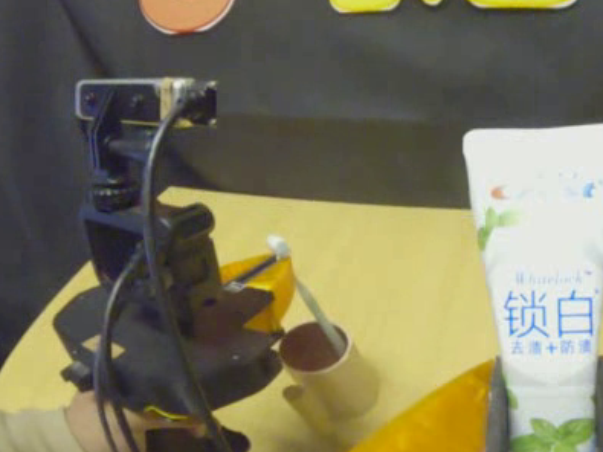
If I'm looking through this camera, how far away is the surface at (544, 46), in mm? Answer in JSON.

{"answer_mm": 524}

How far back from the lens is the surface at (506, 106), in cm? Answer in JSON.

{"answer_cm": 60.3}

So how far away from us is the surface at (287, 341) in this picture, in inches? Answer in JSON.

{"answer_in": 19.1}

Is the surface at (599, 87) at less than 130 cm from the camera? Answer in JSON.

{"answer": true}

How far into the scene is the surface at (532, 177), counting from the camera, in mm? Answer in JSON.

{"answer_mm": 118}

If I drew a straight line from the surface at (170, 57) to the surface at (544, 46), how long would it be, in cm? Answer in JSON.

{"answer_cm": 70.0}

